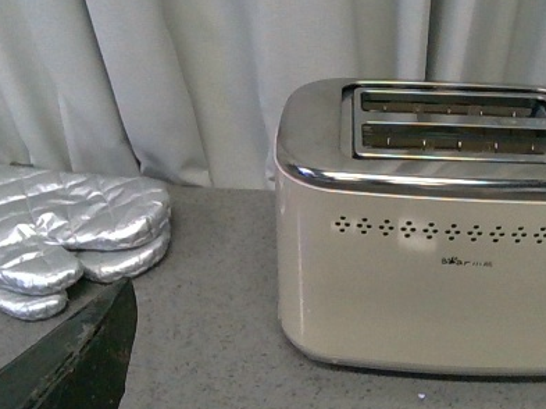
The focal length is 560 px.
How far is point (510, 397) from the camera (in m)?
0.40
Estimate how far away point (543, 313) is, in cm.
37.2
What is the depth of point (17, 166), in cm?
59.9
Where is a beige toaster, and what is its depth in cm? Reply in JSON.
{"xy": [455, 217], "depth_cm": 33.0}
